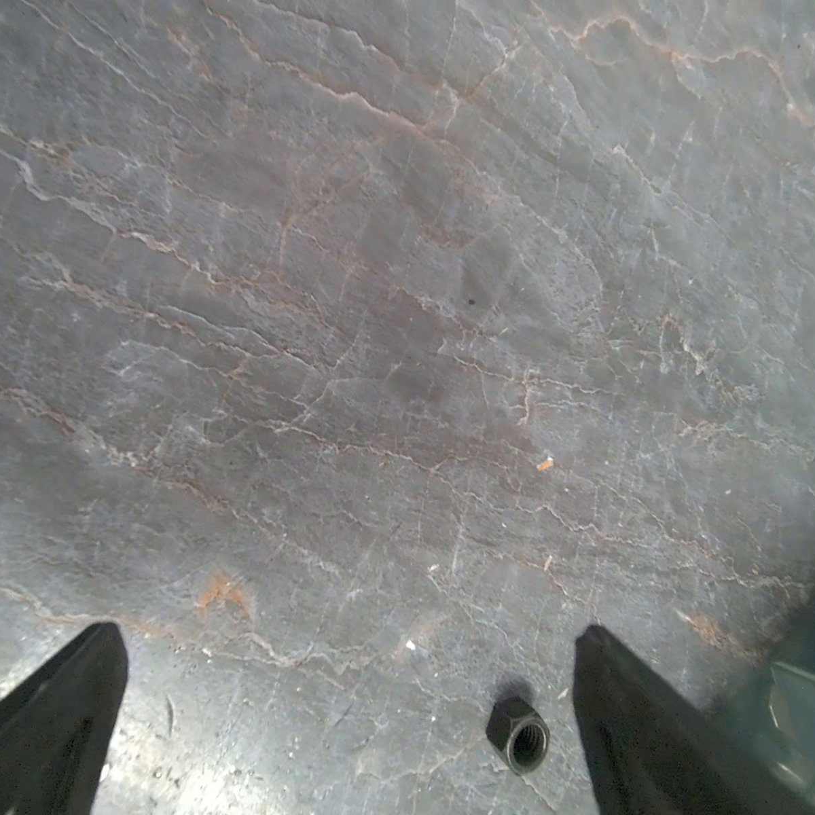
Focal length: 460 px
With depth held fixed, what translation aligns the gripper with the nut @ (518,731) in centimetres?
6.8 cm to the right; 9.9 cm down
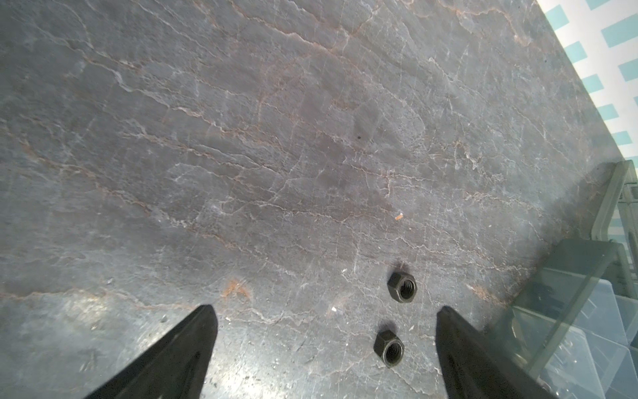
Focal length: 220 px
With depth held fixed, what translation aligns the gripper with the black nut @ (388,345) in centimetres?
5.2 cm to the right; 8.9 cm down
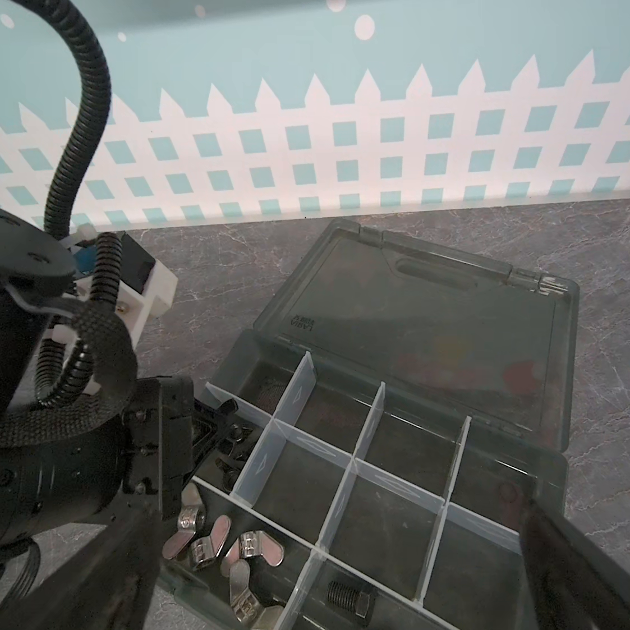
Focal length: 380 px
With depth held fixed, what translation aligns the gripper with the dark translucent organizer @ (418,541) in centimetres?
6.1 cm to the right; 19.7 cm down
